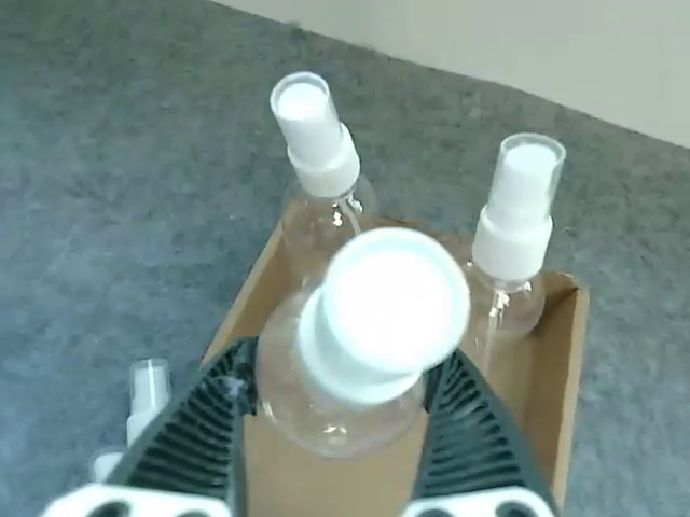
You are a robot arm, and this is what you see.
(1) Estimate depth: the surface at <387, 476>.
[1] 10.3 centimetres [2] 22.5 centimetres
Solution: [2]
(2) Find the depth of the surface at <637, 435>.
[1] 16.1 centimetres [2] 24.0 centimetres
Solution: [2]
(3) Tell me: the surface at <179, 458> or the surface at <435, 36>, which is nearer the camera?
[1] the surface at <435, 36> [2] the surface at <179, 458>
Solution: [2]
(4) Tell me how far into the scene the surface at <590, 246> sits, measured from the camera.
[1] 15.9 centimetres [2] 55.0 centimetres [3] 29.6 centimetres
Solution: [3]
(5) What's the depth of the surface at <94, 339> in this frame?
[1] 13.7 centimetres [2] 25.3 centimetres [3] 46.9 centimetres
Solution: [2]
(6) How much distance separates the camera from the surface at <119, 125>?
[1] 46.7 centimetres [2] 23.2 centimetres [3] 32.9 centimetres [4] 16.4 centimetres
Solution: [3]
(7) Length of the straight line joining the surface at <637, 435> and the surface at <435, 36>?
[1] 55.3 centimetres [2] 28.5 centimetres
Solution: [2]
